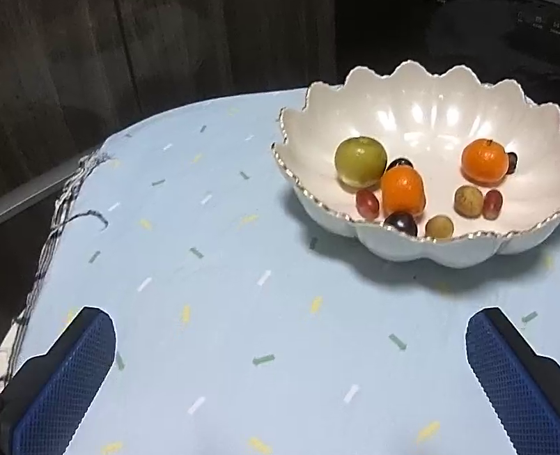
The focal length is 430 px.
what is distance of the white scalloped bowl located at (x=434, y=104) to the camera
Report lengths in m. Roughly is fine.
~0.44m.
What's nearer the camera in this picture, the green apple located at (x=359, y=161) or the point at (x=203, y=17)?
The green apple located at (x=359, y=161).
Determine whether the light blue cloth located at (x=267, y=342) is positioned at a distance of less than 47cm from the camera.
Yes.
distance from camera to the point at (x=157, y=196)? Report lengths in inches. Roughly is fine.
~16in.
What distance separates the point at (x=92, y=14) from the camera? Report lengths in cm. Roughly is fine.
~49cm.
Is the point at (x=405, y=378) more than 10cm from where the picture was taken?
Yes.
